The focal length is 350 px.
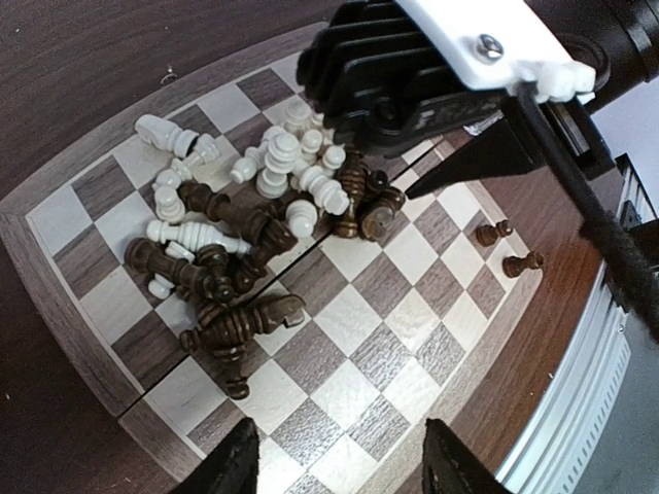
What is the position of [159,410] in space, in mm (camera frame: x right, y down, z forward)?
(-89, 76, 145)

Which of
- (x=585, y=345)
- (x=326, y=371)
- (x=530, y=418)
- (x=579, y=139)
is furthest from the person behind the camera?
(x=585, y=345)

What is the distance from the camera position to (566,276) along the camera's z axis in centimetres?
31.3

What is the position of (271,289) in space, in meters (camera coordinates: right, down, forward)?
(-0.036, 0.017, 0.181)

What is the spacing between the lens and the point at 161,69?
214 mm

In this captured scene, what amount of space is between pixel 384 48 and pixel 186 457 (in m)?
0.186

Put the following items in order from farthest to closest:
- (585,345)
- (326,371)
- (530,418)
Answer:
1. (585,345)
2. (530,418)
3. (326,371)

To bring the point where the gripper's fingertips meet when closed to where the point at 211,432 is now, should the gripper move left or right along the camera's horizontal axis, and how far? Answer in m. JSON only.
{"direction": "left", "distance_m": 0.065}

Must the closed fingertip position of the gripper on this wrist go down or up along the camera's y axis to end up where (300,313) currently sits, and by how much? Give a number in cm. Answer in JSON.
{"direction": "up", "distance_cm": 2.5}

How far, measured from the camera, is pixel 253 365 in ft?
0.552

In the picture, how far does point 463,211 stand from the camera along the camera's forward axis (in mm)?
243

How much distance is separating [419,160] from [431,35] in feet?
0.609

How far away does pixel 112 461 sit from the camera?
14.7cm

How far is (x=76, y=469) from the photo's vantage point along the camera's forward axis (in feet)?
0.448

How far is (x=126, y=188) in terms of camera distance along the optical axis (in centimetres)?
16.5

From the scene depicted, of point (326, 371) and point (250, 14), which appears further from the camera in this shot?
point (250, 14)

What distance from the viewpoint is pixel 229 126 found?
19.6 cm

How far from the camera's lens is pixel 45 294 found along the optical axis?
0.136 metres

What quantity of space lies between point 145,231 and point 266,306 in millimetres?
77

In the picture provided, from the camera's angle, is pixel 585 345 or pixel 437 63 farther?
pixel 585 345

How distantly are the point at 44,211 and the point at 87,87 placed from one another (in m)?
0.112

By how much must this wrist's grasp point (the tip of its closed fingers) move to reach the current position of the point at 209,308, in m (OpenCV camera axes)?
(-0.062, -0.029, 0.061)

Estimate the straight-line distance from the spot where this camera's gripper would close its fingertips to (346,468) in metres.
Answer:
0.102

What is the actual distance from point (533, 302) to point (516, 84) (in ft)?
0.897

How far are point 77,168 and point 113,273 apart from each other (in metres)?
0.069

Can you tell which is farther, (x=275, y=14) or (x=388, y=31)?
(x=275, y=14)

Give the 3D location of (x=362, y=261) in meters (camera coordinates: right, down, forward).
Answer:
(0.014, 0.003, 0.204)
